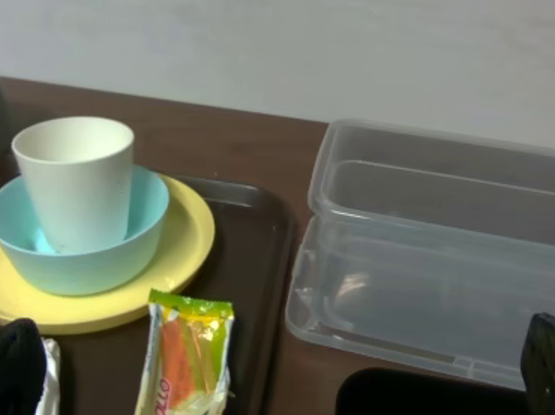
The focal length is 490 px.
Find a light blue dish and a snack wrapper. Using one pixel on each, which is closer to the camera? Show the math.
Light blue dish: pixel (89, 273), depth ≈ 30.1 cm
Snack wrapper: pixel (185, 379), depth ≈ 25.7 cm
Comparison: 25.7 < 30.1
Closer: snack wrapper
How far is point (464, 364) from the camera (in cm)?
29.2
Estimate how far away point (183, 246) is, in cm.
36.1
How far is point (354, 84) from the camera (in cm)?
57.7
